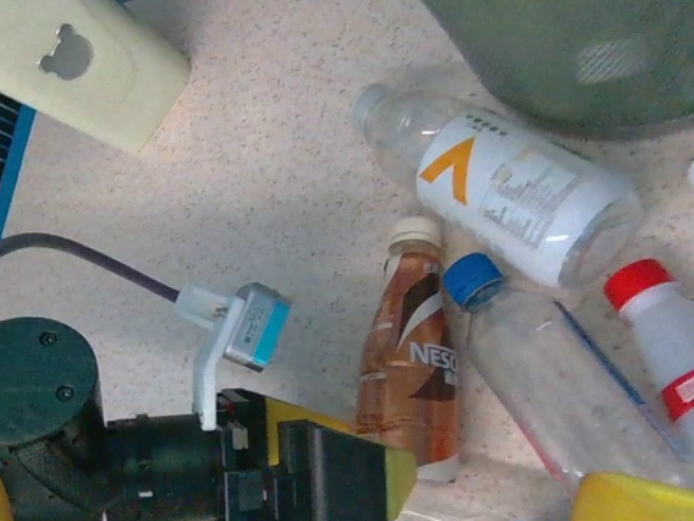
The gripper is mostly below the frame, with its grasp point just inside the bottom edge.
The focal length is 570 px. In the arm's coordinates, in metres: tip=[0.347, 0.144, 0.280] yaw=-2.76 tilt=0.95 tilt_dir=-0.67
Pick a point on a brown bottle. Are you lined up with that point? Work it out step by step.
Brown bottle: at (409, 386)
Spot straight below the gripper: (573, 486)
Offset right in the picture: about -0.064 m
Offset up in the picture: about 0.053 m
Picture right, in the arm's axes = (cos(yaw), sin(yaw)) = (cos(-2.76), sin(-2.76)) = (-0.928, -0.372)
Picture up, in the arm's axes = (-sin(yaw), cos(yaw)) = (0.372, -0.928)
Move = offset right * picture right + offset up * picture up = -0.064 * (-0.928, -0.372) + 0.053 * (0.372, -0.928) = (0.079, -0.025) m
New position = tip + move = (0.347, 0.144) + (0.079, -0.025) = (0.426, 0.119) m
Length of the move = sqrt(0.079^2 + (-0.025)^2) = 0.083 m
Lined up (within 0.02 m)? 0.083 >= 0.02, so no
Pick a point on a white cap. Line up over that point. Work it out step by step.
White cap: at (414, 227)
Spot straight below the gripper: (573, 486)
Offset right in the picture: about -0.062 m
Offset up in the picture: about 0.155 m
Picture right, in the arm's axes = (cos(yaw), sin(yaw)) = (cos(-2.76), sin(-2.76)) = (-0.928, -0.372)
Picture up, in the arm's axes = (-sin(yaw), cos(yaw)) = (0.372, -0.928)
Move = offset right * picture right + offset up * picture up = -0.062 * (-0.928, -0.372) + 0.155 * (0.372, -0.928) = (0.115, -0.121) m
New position = tip + move = (0.347, 0.144) + (0.115, -0.121) = (0.462, 0.023) m
Length of the move = sqrt(0.115^2 + (-0.121)^2) = 0.167 m
Lined up before moving (within 0.02 m)? 0.167 >= 0.02, so no
